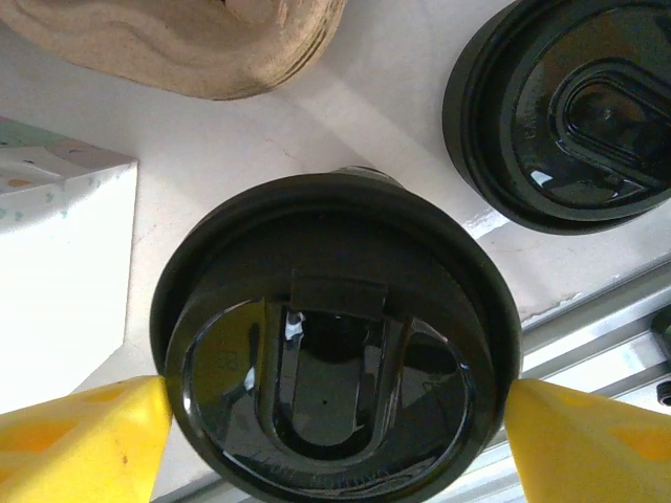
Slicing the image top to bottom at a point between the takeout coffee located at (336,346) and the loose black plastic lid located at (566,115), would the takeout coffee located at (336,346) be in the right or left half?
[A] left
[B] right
[A] left
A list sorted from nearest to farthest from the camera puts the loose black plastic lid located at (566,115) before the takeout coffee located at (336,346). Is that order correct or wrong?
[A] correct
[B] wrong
[B] wrong
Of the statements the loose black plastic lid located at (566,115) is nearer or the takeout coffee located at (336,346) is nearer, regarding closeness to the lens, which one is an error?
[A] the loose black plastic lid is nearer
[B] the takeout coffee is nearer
[A] the loose black plastic lid is nearer
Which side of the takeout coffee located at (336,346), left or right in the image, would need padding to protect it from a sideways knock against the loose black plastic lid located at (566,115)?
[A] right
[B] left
[A] right
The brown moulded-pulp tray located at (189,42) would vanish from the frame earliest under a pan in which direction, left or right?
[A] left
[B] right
[B] right
